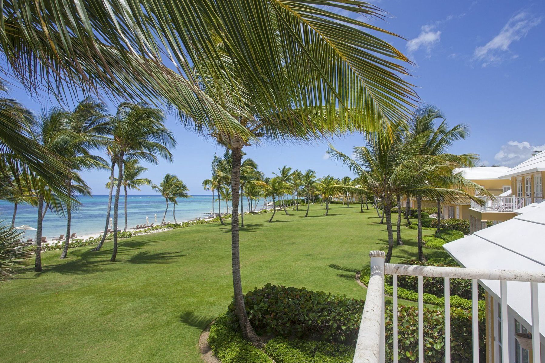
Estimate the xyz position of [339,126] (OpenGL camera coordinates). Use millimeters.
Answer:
(586, 480, -2482)

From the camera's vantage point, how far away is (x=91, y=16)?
1.36 meters

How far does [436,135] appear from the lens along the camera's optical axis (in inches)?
680

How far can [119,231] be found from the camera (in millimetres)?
25704

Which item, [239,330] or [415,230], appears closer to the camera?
[239,330]

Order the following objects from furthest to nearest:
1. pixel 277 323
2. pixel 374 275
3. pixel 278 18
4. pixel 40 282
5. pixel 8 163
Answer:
pixel 40 282, pixel 277 323, pixel 8 163, pixel 374 275, pixel 278 18

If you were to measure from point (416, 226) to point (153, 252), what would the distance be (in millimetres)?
21722

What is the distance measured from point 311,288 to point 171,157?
1155 centimetres

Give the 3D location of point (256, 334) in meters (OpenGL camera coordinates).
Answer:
(-0.35, -3.36, -6.26)

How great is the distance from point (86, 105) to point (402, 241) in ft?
59.9

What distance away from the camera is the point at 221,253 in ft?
53.1

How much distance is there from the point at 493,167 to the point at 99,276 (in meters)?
33.5

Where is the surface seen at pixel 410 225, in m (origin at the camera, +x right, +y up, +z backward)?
(12.59, -3.99, -25.46)

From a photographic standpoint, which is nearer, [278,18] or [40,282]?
[278,18]

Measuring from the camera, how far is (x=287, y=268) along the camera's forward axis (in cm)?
1268

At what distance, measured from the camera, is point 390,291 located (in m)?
8.85

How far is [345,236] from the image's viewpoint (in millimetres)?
20794

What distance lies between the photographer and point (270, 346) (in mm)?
5852

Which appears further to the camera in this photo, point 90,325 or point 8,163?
point 90,325

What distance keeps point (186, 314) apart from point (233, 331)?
197 centimetres

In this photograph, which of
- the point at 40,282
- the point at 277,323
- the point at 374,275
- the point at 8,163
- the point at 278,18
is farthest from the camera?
the point at 40,282

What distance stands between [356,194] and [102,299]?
35.1 feet

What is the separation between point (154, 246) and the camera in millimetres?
18188
